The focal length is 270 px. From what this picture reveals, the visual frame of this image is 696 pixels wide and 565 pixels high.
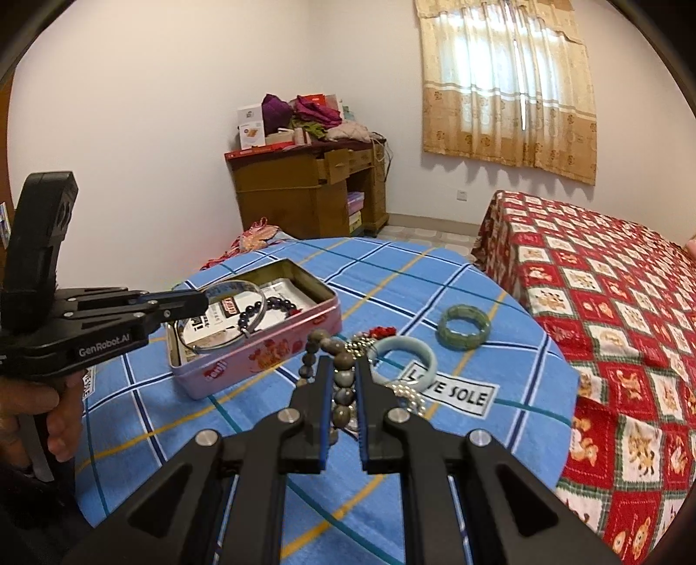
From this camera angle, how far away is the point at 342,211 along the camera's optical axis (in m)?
1.492

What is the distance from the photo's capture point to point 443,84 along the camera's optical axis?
4.708 feet

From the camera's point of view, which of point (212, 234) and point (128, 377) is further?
point (212, 234)

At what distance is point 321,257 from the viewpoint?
474mm

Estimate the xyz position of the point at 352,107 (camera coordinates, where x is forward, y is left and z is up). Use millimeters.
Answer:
(1876, -109, 1626)

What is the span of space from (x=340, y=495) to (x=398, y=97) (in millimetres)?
2375

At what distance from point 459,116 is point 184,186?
1929mm

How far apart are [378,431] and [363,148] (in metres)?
1.869

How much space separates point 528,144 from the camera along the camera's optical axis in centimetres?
137.4

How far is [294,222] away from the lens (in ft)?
4.532

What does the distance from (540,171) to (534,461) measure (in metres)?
2.278

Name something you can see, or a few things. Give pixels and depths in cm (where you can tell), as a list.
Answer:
- green jade bangle (463,326)
- open tin (261,361): 26.5 cm
- pale jade bangle (407,361)
- bed (609,283)
- brown bead bracelet (342,370)

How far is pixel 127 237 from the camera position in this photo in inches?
34.75

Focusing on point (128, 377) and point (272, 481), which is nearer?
point (272, 481)

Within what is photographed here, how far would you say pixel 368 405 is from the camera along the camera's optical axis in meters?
0.081

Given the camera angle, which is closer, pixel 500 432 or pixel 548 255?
pixel 500 432

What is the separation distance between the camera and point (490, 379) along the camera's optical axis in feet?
0.697

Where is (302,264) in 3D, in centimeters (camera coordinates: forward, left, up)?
(45.9, 6.6, 5.7)
